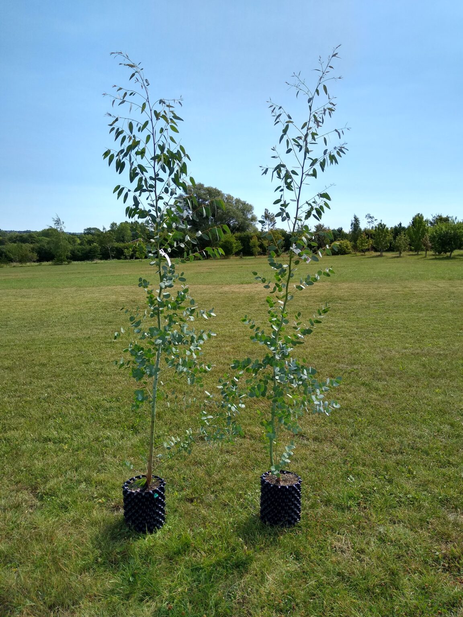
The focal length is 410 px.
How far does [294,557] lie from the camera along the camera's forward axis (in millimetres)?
2580

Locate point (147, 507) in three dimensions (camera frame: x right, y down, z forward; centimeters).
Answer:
(-57, 135, 281)

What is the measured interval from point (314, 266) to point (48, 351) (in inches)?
983

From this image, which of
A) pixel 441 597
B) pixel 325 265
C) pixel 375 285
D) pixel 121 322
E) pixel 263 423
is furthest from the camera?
pixel 325 265

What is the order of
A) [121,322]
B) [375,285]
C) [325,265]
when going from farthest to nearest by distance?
[325,265] → [375,285] → [121,322]

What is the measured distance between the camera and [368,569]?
8.04ft

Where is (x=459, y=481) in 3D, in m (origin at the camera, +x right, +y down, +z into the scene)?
(1.84, 1.40, 3.35)

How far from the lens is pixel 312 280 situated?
2791mm

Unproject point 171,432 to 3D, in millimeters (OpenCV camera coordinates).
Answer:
(-644, 1324, 4410)

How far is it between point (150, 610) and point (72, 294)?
17.5m

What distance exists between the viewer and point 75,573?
97.1 inches

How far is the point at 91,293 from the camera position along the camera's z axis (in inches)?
719

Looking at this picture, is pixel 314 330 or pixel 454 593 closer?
pixel 454 593

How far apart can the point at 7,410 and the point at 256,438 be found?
3.13 meters

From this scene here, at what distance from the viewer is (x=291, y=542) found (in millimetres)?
2701

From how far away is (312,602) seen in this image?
2.23m

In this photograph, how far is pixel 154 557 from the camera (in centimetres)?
259

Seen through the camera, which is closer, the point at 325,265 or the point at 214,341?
the point at 214,341

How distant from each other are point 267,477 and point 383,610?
1.06m

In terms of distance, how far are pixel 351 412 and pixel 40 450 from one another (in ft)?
11.0

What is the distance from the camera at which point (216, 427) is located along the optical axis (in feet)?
10.7

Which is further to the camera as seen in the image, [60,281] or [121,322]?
[60,281]

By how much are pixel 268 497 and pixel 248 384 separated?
0.79 meters
